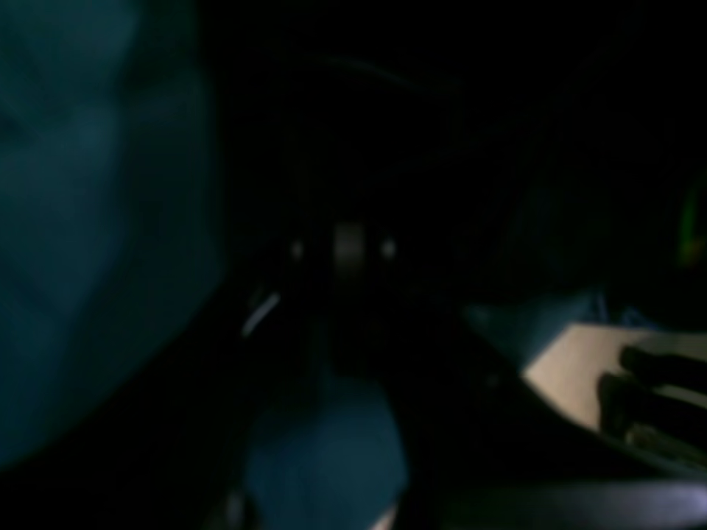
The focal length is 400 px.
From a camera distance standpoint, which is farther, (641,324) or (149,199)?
(641,324)

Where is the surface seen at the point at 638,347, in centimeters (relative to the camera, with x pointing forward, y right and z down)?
(184.5, 127.9, 37.1)

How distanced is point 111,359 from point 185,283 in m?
0.03

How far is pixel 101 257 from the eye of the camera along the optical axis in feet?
0.35

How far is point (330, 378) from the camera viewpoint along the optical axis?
144mm

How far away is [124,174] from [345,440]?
11.7cm

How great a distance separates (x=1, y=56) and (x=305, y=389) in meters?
0.13

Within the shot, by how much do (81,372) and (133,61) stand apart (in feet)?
0.29

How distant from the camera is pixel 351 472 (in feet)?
0.50

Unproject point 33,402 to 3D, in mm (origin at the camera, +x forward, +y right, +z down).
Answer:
(102, -86, 37)

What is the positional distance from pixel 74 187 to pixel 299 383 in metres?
0.09

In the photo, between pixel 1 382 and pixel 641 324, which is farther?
pixel 641 324

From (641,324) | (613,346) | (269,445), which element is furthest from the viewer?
(613,346)

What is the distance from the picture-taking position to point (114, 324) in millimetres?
110

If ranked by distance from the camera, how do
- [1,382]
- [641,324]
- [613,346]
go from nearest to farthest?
[1,382]
[641,324]
[613,346]

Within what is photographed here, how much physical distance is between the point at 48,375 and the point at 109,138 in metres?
0.07

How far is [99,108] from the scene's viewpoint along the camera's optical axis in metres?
0.10

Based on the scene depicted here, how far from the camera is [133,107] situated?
4.28 inches

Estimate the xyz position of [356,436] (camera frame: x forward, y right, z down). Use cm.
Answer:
(15.1, 0.1, 6.5)

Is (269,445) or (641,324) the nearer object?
(269,445)

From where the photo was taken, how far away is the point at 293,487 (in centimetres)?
14.0

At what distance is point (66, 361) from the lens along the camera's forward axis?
105mm

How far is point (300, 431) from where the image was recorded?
140mm
